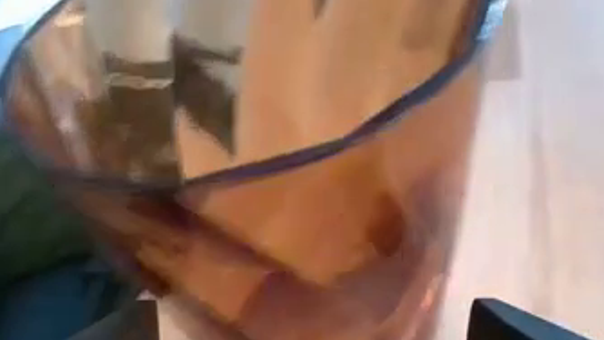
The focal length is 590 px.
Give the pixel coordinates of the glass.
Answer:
(257, 167)

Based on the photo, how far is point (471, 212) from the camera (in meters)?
0.20

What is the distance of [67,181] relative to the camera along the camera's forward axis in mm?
85

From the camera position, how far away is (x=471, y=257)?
0.19 meters

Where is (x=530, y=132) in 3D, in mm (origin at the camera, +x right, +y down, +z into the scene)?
(86, -13, 227)

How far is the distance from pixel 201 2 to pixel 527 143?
137mm

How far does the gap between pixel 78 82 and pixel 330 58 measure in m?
0.06

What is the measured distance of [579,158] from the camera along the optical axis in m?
0.21

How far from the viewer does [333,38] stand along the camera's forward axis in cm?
14.9

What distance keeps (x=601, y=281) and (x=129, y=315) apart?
0.473 feet

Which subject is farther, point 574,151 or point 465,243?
point 574,151

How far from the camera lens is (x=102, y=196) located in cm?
8.2

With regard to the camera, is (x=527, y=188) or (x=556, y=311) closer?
(x=556, y=311)

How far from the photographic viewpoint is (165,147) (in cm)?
14.6

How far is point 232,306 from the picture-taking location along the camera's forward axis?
0.333 ft

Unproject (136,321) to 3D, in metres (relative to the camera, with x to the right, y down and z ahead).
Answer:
(-0.026, 0.024, 0.090)

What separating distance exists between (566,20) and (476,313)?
214mm

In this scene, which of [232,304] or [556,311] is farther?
[556,311]
